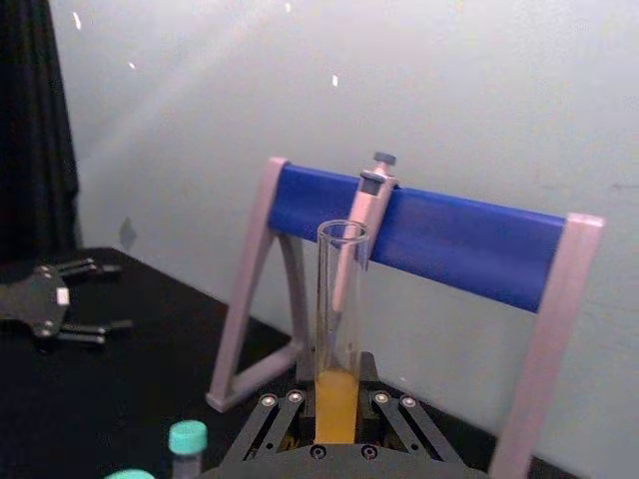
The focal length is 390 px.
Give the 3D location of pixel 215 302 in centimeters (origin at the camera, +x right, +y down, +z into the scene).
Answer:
(-17.0, 10.6, 65.8)

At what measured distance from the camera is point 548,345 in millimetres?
257

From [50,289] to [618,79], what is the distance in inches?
20.68

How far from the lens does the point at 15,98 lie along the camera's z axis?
808 mm

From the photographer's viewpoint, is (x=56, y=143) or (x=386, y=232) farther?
(x=56, y=143)

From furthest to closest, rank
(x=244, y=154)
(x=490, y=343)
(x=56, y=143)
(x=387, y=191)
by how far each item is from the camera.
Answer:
(x=56, y=143), (x=244, y=154), (x=490, y=343), (x=387, y=191)

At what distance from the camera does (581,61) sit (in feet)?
1.081

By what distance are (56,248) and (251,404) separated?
2.337ft

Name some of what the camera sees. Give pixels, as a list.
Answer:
- test tube [339,300]

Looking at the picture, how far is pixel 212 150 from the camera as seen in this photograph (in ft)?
2.022

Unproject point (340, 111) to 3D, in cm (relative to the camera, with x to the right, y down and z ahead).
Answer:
(2.9, -15.5, 47.2)

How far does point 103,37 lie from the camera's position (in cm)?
72.3

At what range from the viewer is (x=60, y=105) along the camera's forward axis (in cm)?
83.3

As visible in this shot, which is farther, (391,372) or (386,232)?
(391,372)

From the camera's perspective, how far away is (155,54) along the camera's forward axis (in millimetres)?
649

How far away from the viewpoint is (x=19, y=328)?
0.334 m

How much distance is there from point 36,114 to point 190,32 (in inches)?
17.74

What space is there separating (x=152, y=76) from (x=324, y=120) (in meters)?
0.364
